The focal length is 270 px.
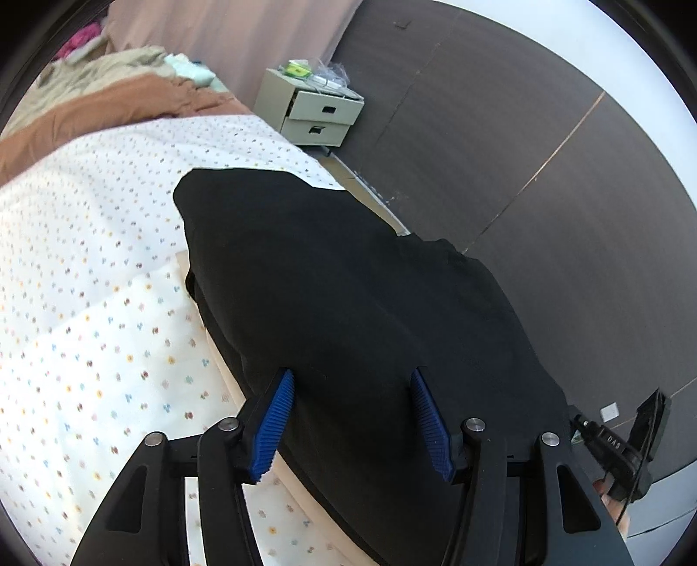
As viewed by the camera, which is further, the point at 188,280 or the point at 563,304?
the point at 563,304

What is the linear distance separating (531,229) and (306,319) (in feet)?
3.418

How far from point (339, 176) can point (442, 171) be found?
0.540 metres

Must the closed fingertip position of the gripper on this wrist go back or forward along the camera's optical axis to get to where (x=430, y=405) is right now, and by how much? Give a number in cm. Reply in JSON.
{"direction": "back", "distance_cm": 4.5}

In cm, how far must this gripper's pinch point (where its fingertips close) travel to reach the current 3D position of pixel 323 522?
15.5

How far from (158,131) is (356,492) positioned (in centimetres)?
63.8

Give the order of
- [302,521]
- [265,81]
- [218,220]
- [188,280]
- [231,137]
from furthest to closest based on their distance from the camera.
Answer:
[265,81] > [231,137] > [188,280] > [302,521] > [218,220]

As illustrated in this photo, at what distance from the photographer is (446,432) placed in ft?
0.231

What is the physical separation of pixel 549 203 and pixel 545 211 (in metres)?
0.037

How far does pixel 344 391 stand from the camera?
105mm

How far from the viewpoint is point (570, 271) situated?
2.459 ft

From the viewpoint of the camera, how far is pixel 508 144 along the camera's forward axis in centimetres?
76.0

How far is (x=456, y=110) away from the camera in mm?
848

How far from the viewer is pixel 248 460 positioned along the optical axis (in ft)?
0.203

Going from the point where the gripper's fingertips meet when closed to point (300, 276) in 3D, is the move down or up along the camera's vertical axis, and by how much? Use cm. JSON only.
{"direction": "up", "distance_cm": 4.7}

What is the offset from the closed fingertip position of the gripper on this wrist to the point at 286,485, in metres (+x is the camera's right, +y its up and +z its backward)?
(-0.051, -0.116, -0.047)

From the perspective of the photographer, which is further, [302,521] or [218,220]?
[302,521]

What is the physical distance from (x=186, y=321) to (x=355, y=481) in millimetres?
208

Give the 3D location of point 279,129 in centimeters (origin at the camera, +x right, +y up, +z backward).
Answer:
(-33.4, 81.9, -105.4)

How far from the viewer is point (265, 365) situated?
0.122 m

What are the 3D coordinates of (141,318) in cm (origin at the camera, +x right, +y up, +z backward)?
(-20.2, -1.7, -20.2)

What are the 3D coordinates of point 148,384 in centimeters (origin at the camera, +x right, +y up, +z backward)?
(-17.5, -7.3, -17.7)

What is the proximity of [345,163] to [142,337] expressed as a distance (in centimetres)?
145.2

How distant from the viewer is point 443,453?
0.221ft

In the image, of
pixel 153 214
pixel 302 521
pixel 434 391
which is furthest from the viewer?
pixel 153 214

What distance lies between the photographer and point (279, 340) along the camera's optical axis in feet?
0.391

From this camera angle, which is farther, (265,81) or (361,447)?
(265,81)
